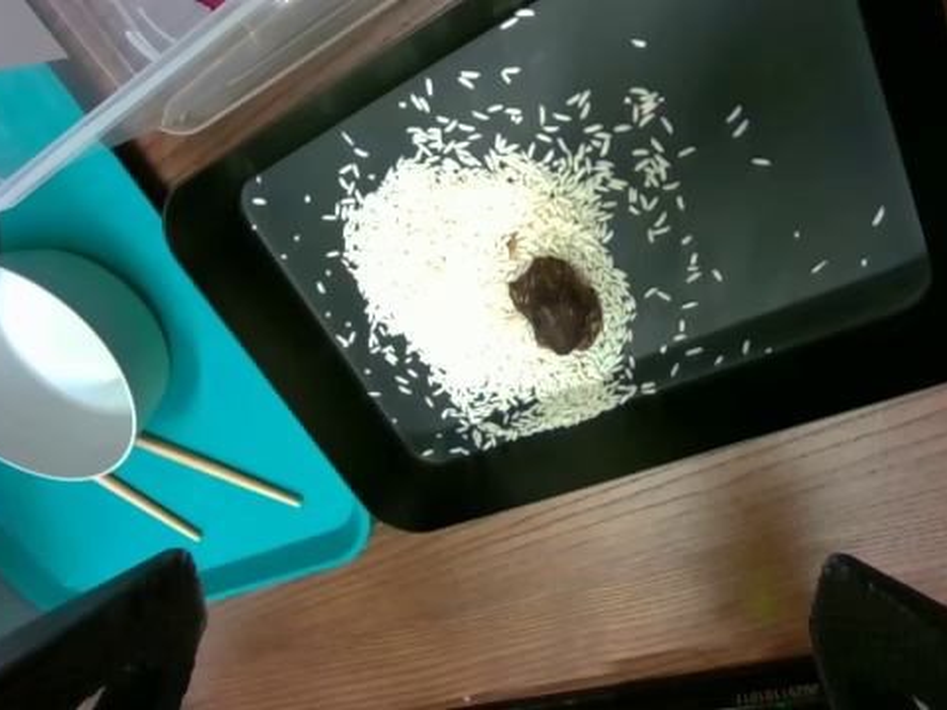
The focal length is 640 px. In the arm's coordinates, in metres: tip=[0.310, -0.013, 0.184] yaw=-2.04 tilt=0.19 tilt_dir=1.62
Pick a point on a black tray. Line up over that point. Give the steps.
Black tray: pixel (918, 322)
Going straight down, the gripper lands at: (583, 211)
Gap right in the picture ≈ 0.132 m
Gap up in the picture ≈ -0.034 m
Picture right, in the arm's axes = (cos(yaw), sin(yaw)) = (cos(-2.04), sin(-2.04)) = (-0.452, -0.892)
Picture up, in the arm's axes = (-sin(yaw), cos(yaw)) = (0.892, -0.452)
Move = gap right · picture right + gap up · picture up = 0.132 · (-0.452, -0.892) + (-0.034) · (0.892, -0.452) = (-0.090, -0.102) m
New position = tip + move = (0.310, -0.013) + (-0.090, -0.102) = (0.220, -0.115) m
Length of the move = √((-0.090)² + (-0.102)²) = 0.136 m
Lined up to begin with (within 0.02 m)? 0.136 ≥ 0.02, so no
